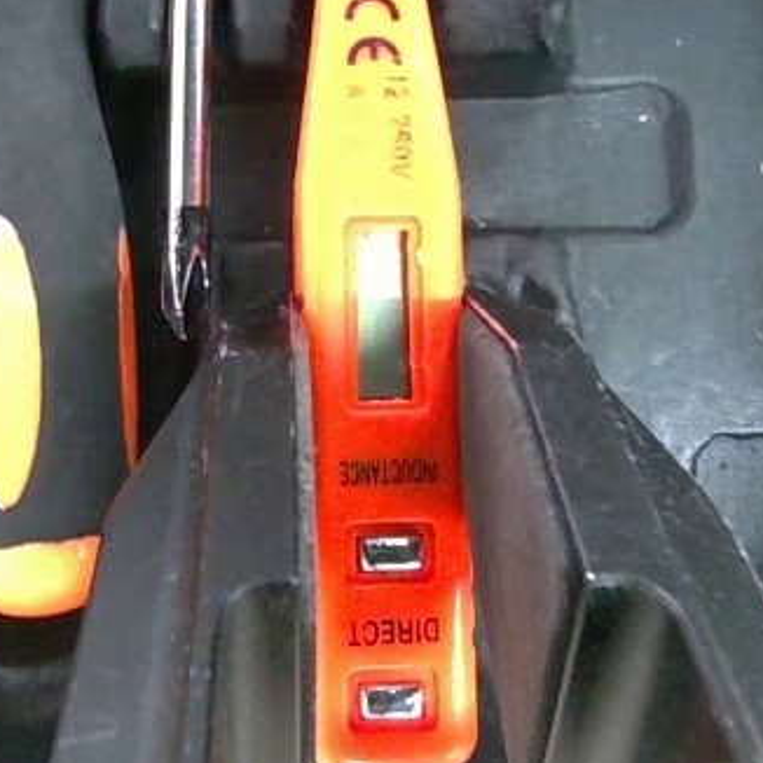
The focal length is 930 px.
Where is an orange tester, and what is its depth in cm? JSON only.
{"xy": [370, 298], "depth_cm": 9.1}
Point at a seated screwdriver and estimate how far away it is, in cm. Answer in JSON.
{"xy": [29, 342], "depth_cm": 10.0}
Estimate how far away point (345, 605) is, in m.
0.09
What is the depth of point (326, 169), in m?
0.09
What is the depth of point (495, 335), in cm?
8.4
